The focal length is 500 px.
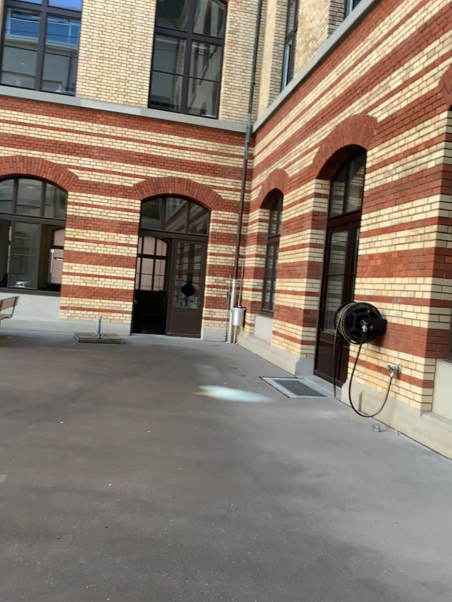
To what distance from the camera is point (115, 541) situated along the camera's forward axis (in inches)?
103

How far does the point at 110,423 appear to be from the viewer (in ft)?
15.2

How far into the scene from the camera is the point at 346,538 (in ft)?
9.08

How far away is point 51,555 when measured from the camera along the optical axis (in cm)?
245

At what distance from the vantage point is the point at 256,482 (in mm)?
3480

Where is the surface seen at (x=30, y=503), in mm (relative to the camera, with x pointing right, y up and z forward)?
(-1155, -1201, 2953)

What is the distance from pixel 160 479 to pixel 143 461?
0.37 metres

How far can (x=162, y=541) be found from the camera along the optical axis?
2.63 m

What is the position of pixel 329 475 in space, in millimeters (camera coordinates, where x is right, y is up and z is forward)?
(751, -1288, 3676)

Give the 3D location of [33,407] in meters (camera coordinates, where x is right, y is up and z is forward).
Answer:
(-1.91, -1.06, 4.94)

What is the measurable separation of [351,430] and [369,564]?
7.50ft

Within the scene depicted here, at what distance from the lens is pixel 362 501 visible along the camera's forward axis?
10.7 ft

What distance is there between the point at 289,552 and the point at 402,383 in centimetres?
282

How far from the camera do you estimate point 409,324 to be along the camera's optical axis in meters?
4.99

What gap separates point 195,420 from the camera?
4.86 m
